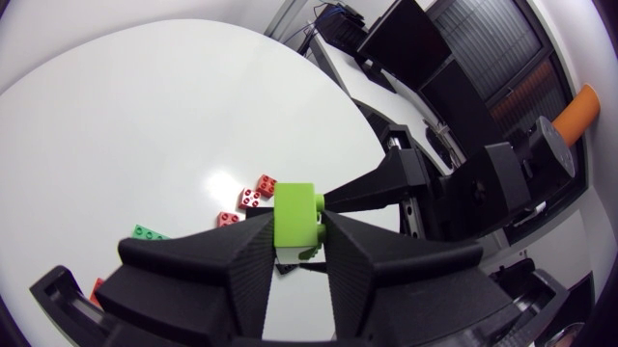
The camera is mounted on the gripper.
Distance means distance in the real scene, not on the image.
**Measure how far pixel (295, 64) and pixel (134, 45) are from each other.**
approx. 556 mm

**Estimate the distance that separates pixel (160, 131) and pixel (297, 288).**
approx. 367 mm

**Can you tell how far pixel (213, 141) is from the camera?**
approx. 396 mm

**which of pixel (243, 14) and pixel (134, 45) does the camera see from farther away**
pixel (243, 14)

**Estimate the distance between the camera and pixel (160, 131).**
approx. 339 mm

